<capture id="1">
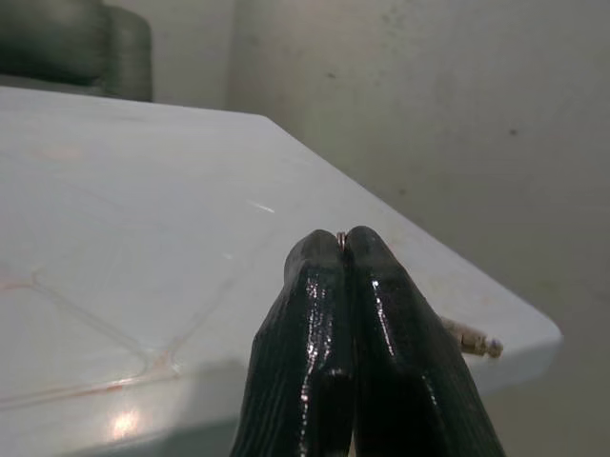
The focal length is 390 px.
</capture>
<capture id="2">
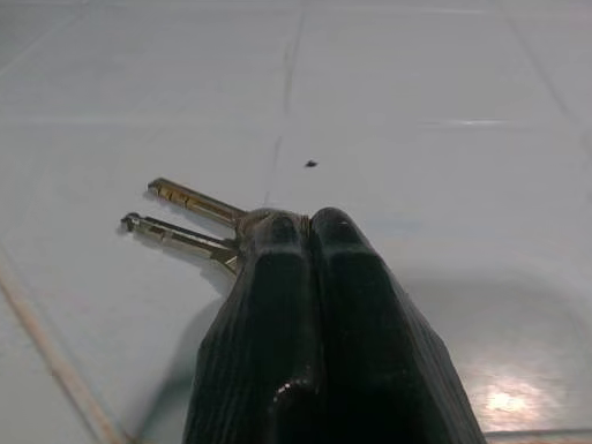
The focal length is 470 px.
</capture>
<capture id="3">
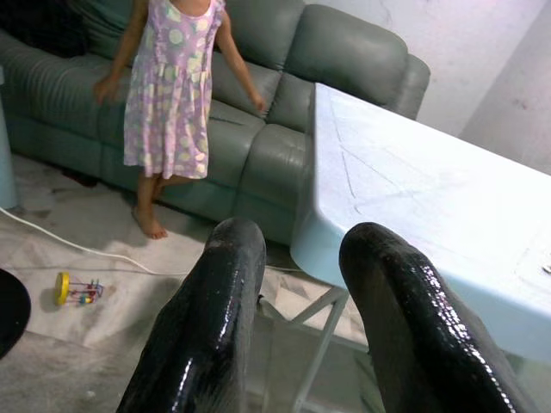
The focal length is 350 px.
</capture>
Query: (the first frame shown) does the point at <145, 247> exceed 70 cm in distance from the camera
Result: No
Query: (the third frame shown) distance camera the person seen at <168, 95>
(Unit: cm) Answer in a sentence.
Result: The camera sees the person seen at <168, 95> at a depth of 99.7 cm.
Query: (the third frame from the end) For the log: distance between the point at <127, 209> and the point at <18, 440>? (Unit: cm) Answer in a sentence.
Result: The point at <127, 209> and the point at <18, 440> are 22.9 cm apart.
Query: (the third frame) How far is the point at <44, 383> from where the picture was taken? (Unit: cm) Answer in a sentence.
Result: The camera is separated from the point at <44, 383> by 76.6 cm.
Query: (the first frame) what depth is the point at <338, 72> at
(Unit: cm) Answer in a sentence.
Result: The camera sees the point at <338, 72> at a depth of 100.4 cm.
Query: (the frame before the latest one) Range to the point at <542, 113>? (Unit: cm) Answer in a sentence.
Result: The point at <542, 113> lies at roughly 17.9 cm from the camera.
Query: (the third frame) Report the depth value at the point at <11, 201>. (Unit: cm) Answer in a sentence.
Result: The range from the camera to the point at <11, 201> is 107.1 cm.
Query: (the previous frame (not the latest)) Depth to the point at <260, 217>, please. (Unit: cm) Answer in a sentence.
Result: Measured from the camera, the point at <260, 217> is 12.6 cm away.
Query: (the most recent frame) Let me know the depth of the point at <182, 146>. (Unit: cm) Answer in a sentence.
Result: From the look of it, the point at <182, 146> is 109.6 cm from the camera.
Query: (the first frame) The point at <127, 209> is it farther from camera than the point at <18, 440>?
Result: Yes
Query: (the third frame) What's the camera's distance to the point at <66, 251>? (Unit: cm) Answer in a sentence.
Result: The distance from the camera to the point at <66, 251> is 102.3 cm.
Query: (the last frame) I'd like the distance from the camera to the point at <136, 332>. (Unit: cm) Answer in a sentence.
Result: The distance between the lens and the point at <136, 332> is 91.2 cm.
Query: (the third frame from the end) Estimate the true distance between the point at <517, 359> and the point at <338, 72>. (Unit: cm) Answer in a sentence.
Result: From the point at <517, 359> to the point at <338, 72> it is 87.2 cm.
